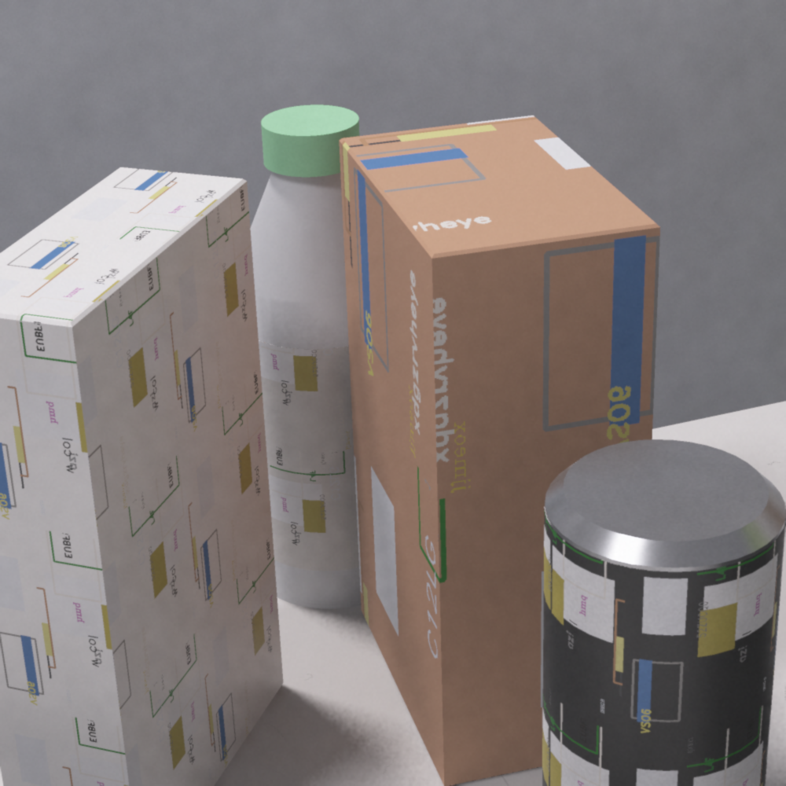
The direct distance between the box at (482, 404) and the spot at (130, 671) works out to 11.2 centimetres.
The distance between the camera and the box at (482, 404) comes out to 45.9 centimetres.
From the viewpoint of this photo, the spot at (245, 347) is 49.6 centimetres away.
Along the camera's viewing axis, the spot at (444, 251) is 43.8 centimetres out.
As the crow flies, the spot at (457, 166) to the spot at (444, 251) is 6.2 centimetres.
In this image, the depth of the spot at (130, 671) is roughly 45.2 centimetres.
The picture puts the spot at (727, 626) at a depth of 38.1 centimetres.
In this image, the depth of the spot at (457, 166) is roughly 49.3 centimetres.
